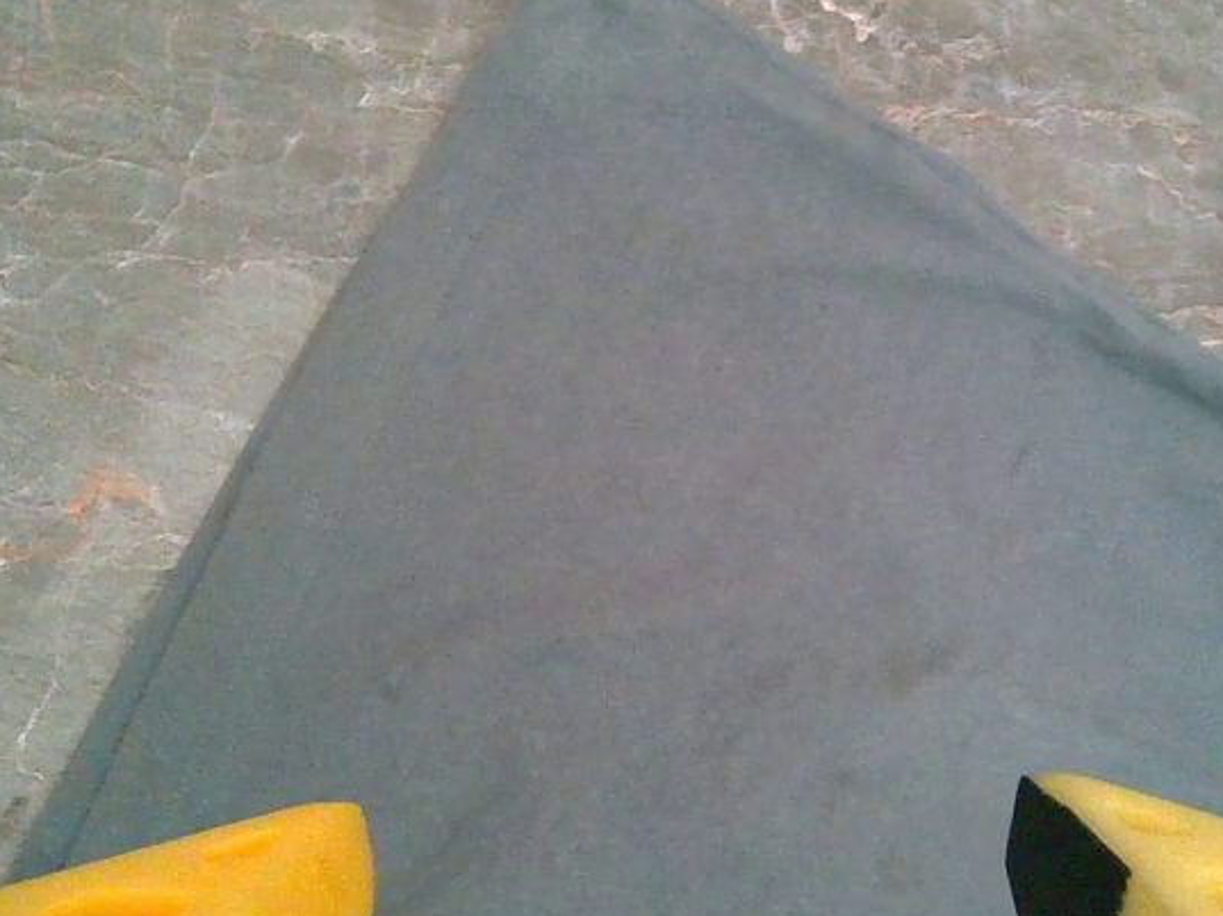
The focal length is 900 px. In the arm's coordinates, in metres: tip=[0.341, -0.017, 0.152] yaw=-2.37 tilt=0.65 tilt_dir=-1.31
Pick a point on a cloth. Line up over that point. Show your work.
Cloth: pixel (711, 506)
Spot straight below the gripper: (501, 686)
Offset right in the picture: about 0.057 m
Offset up in the picture: about 0.047 m
Picture right, in the arm's axes = (cos(yaw), sin(yaw)) = (cos(-2.37), sin(-2.37)) = (-0.717, -0.697)
Picture up, in the arm's axes = (-sin(yaw), cos(yaw)) = (0.697, -0.717)
Move = offset right * picture right + offset up * picture up = 0.057 * (-0.717, -0.697) + 0.047 * (0.697, -0.717) = (-0.008, -0.073) m
Goal = tip + move = (0.341, -0.017) + (-0.008, -0.073) = (0.333, -0.090) m
Distance to move = sqrt((-0.008)^2 + (-0.073)^2) = 0.073 m
Lined up before the move (within 0.02 m)? 0.073 >= 0.02, so no
